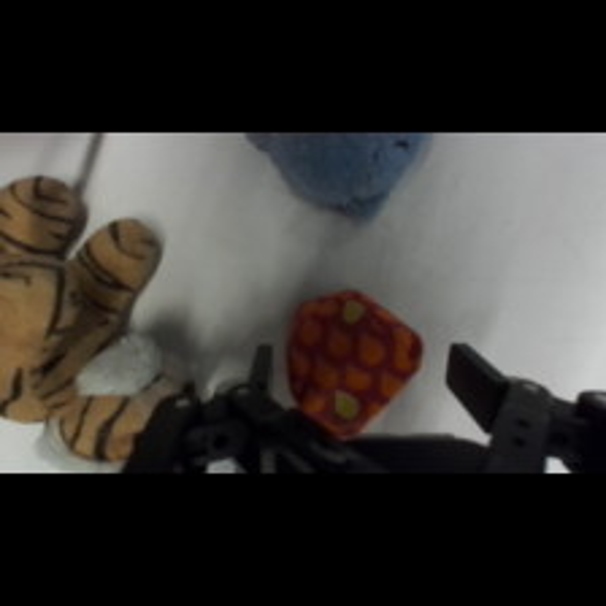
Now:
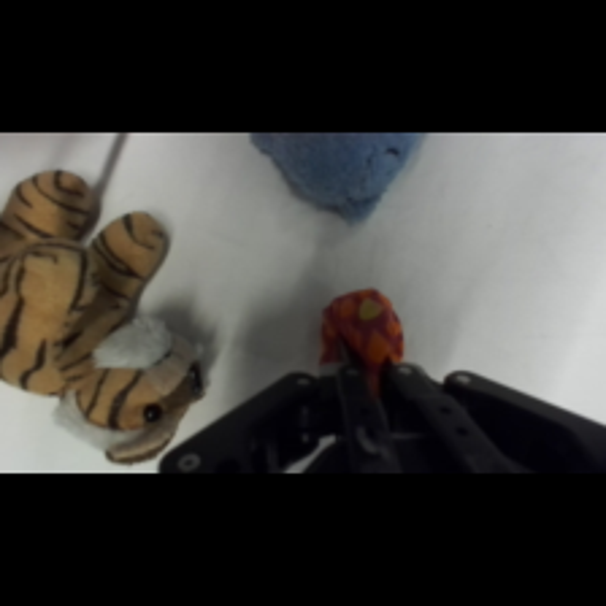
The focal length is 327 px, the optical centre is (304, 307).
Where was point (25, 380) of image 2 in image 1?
[3, 409]
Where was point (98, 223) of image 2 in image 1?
[84, 231]
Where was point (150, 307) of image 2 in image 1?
[142, 320]
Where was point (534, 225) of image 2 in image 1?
[558, 220]
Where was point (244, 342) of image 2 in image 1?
[244, 354]
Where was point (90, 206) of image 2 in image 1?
[74, 214]
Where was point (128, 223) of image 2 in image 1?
[115, 231]
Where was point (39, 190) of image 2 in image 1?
[17, 200]
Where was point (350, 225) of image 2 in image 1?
[356, 226]
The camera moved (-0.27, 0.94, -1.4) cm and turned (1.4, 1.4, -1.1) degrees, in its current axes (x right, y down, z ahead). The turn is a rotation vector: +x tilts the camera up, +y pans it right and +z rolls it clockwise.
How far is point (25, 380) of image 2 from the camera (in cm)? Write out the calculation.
Same point in image 1: (3, 409)
Lens distortion: small
Corrected for the turn = (3, 409) rotated by (-1.4, -1.4, 1.1) degrees = (-17, 414)
Parallax in x = -17 - 25 = -42 px
Pixels from centre = -17 - 304 = -321 px
Depth = (focal length * move right - pixels from centre * move ahead) / parallax = (327 * (-0.27) - (-321) * (-1.4)) / (-42) = (-88.29 - 449.4) / (-42) = -537.69 / (-42) = 12.8 cm
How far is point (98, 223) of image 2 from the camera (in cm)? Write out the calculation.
Same point in image 1: (84, 231)
Lens distortion: small
Corrected for the turn = (84, 231) rotated by (-1.4, -1.4, 1.1) degrees = (75, 234)
Parallax in x = 75 - 98 = -23 px
Pixels from centre = 75 - 304 = -229 px
Depth = (focal length * move right - pixels from centre * move ahead) / parallax = (327 * (-0.27) - (-229) * (-1.4)) / (-23) = (-88.29 - 320.6) / (-23) = -408.89 / (-23) = 17.8 cm
